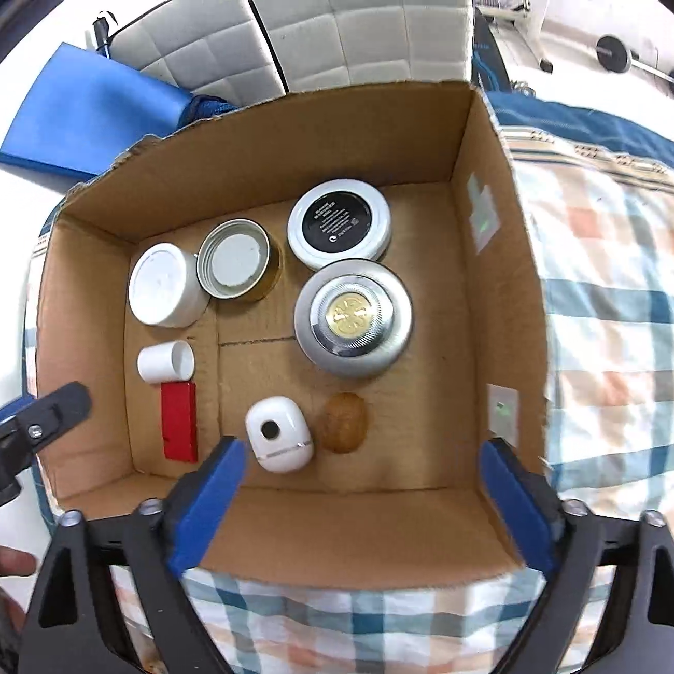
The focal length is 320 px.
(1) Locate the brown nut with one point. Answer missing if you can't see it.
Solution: x=344, y=422
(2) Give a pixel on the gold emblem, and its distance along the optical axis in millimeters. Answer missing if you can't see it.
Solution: x=352, y=317, 174mm
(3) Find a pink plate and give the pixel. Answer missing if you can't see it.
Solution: missing
